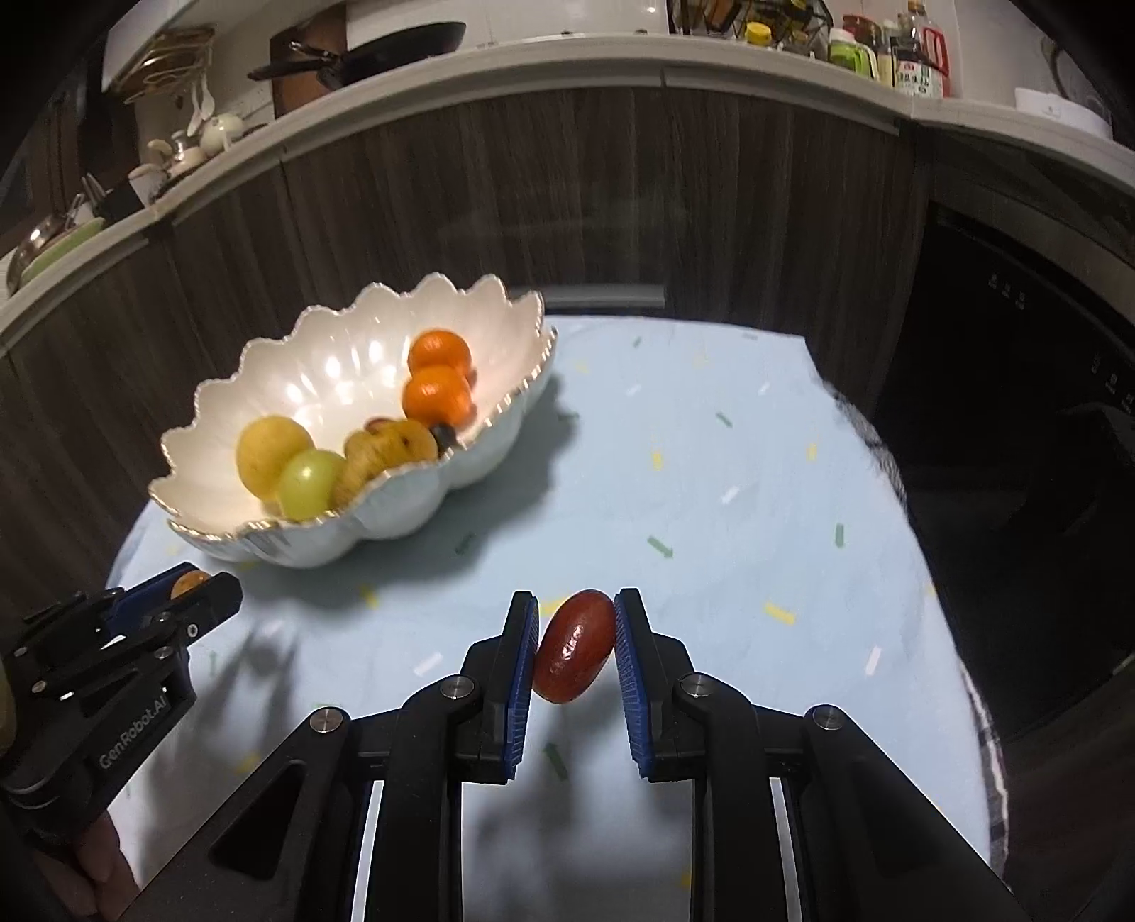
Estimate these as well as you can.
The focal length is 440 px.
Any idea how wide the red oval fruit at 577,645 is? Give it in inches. I'd estimate 0.7 inches.
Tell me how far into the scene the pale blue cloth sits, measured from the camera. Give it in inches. Estimated at 10.2 inches.
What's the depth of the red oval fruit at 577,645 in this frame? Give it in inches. About 4.2 inches.
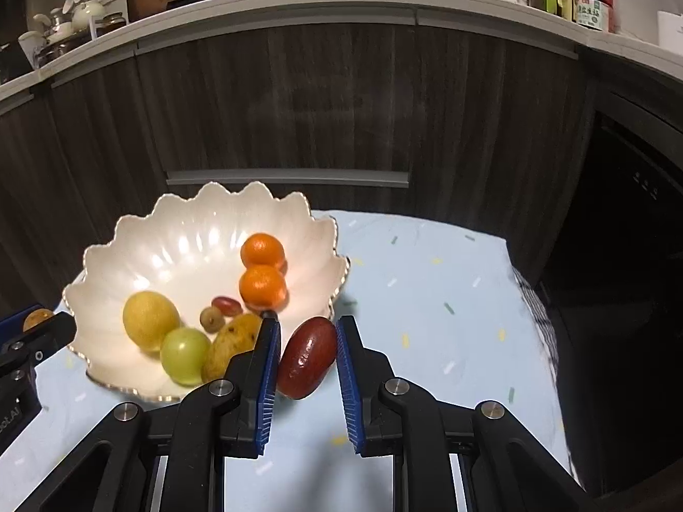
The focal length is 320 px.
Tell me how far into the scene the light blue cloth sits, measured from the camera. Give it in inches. Estimated at 12.3 inches.
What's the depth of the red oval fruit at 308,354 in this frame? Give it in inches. About 4.2 inches.
